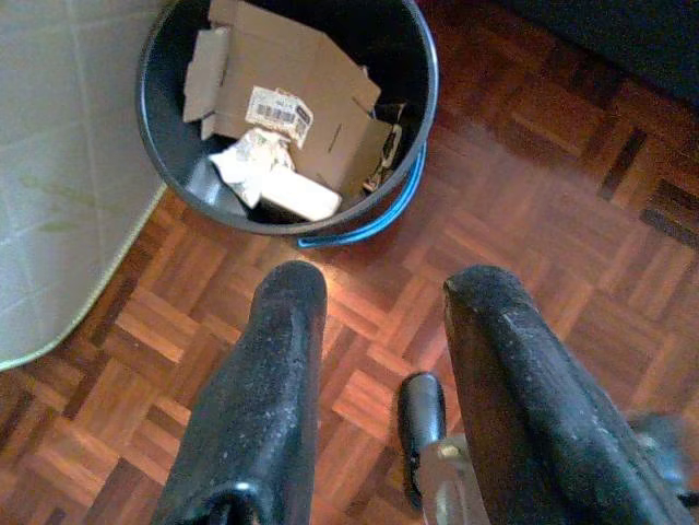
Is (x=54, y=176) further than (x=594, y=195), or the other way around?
(x=594, y=195)

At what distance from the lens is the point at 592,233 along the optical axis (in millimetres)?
683

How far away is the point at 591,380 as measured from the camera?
6.5 cm

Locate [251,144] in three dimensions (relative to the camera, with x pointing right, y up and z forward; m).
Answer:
(-0.136, 0.153, 0.585)

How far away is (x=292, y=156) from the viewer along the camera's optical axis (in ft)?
1.942

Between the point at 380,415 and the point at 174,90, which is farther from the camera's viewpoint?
the point at 380,415

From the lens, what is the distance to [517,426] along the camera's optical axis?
2.43 inches

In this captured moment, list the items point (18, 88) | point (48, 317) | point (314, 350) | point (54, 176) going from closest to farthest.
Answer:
1. point (314, 350)
2. point (18, 88)
3. point (54, 176)
4. point (48, 317)

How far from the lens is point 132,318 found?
2.326ft

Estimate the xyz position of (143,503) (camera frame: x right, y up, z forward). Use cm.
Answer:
(-32.8, -38.0, 67.9)

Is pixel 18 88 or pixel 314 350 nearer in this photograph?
pixel 314 350

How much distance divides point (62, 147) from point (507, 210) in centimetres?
60.2

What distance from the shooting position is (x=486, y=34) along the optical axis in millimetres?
716

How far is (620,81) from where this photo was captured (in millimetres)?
699

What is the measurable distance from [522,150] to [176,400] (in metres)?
0.678

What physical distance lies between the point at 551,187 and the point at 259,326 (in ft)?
2.333

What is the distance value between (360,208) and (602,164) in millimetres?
471

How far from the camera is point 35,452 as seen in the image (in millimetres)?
698

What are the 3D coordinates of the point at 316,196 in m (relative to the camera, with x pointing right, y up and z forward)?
(-0.046, 0.077, 0.535)

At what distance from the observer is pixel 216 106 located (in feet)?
1.889

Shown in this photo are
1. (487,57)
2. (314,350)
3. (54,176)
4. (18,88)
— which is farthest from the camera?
(487,57)

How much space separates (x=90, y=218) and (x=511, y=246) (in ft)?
1.999

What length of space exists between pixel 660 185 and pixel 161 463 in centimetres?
89.5
